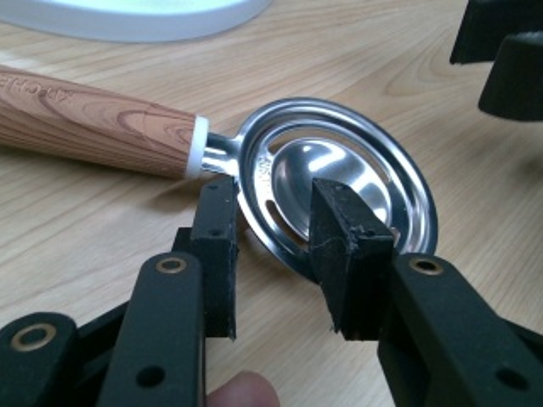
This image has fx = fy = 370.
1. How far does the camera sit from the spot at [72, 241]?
Approx. 9.3 centimetres
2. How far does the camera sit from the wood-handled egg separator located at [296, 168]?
Approx. 11.3 centimetres
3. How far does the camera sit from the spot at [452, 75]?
Approx. 21.3 centimetres
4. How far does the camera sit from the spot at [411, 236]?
Approx. 11.1 centimetres
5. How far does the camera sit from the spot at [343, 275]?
Approx. 6.9 centimetres
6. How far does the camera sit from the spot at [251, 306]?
Approx. 10.5 centimetres
